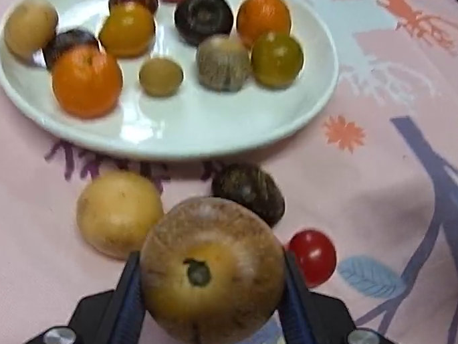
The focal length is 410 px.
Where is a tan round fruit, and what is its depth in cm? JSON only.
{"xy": [210, 270], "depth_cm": 9.9}
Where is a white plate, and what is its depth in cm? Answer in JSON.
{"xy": [296, 119], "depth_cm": 24.0}
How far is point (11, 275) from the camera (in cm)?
19.2
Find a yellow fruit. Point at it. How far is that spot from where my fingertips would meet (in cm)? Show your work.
Where the fingertips would meet: at (208, 263), depth ≈ 13.1 cm
Yellow fruit: at (118, 211), depth ≈ 19.5 cm
Ahead = object depth − fingertip depth = 19.5 − 13.1 = 6.4 cm
Right of the fingertips ≈ -4.4 cm
Down from the fingertips ≈ -0.8 cm
Straight-line distance = √(ahead² + right² + down²) = √(6.4² + (-4.4)² + (-0.8)²) = 7.8 cm
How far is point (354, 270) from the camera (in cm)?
22.4
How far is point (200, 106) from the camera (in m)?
0.278
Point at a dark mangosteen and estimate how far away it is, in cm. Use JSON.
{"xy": [249, 191], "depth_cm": 21.5}
